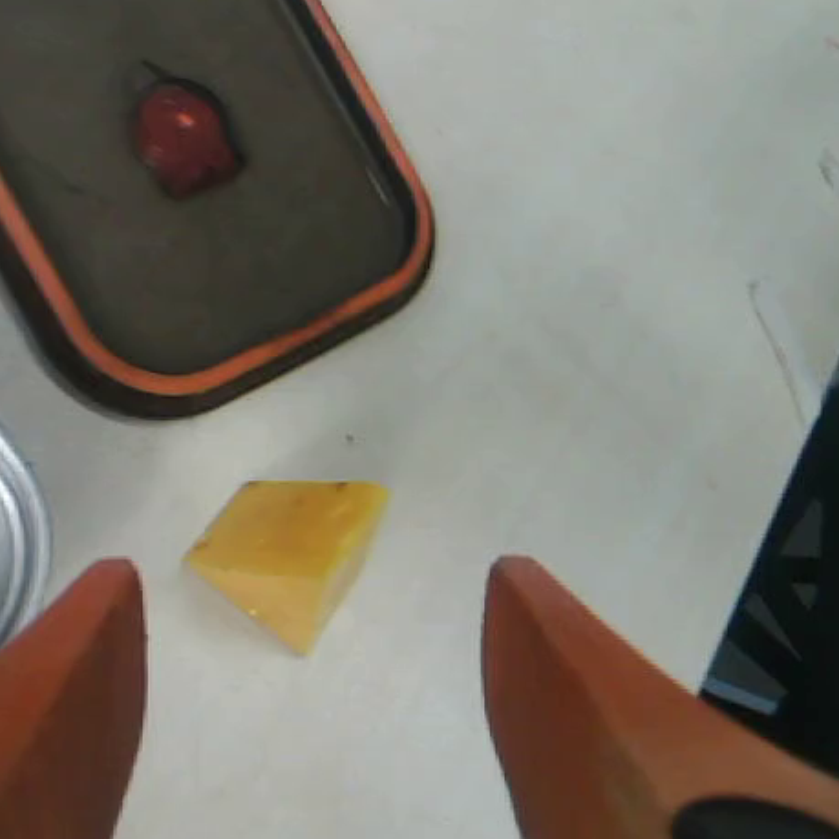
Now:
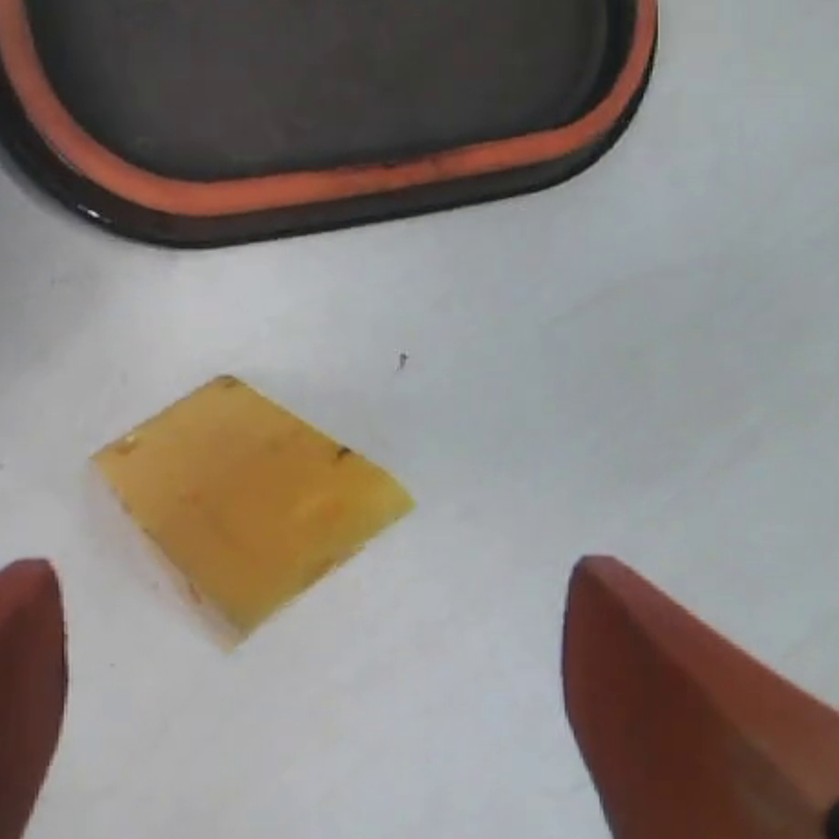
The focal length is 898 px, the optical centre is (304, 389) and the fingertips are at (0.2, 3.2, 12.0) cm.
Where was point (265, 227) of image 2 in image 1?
[242, 386]
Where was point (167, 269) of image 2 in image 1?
[192, 430]
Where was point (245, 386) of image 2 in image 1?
[263, 482]
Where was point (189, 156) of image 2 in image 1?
[189, 358]
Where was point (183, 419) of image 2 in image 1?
[234, 512]
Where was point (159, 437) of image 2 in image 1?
[223, 528]
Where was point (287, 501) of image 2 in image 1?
[318, 520]
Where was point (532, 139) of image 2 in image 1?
[380, 283]
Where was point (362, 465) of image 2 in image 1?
[356, 484]
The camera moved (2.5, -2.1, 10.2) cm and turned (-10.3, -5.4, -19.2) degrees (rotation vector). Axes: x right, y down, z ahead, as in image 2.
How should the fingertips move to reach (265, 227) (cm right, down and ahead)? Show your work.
In image 1: (242, 386)
Lens distortion: small
With the camera's turn undone = (242, 386) rotated by (10.3, 5.4, 19.2) degrees = (357, 219)
Disparity in x = 357 - 265 = 92 px
Pixels from centre = 357 - 304 = 53 px
Depth = (focal length * move right - pixels from centre * move ahead) / disparity = (898 * 2.5 - 53 * 10.2) / 92 = (2245 - 540.6) / 92 = 1704.4 / 92 = 18.5 cm
Right of the camera = (x - centre x) * depth / focal length = (265 - 304) * 18.5 / 898 = -0.8 cm
Down from the camera = (y - centre y) * depth / focal length = (227 - 389) * 18.5 / 898 = -3.3 cm
Offset = (right, down, depth) - fingertips = (-0.8, -3.3, 18.5) - (0.2, 3.2, 12.0) = (-1.0, -6.5, 6.5) cm
Would the fingertips close on that exact spot? no
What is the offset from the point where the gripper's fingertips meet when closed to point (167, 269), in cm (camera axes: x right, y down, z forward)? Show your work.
In image 1: (192, 430)
Lens distortion: small
With the camera's turn undone = (192, 430) rotated by (10.3, 5.4, 19.2) degrees = (295, 246)
Disparity in x = 295 - 167 = 128 px
Pixels from centre = 295 - 304 = -9 px
Depth = (focal length * move right - pixels from centre * move ahead) / disparity = (898 * 2.5 - (-9) * 10.2) / 128 = (2245 - (-91.8)) / 128 = 2336.8 / 128 = 18.3 cm
Right of the camera = (x - centre x) * depth / focal length = (167 - 304) * 18.3 / 898 = -2.8 cm
Down from the camera = (y - centre y) * depth / focal length = (269 - 389) * 18.3 / 898 = -2.4 cm
Offset = (right, down, depth) - fingertips = (-2.8, -2.4, 18.3) - (0.2, 3.2, 12.0) = (-3.0, -5.6, 6.3) cm
Would the fingertips close on that exact spot? no
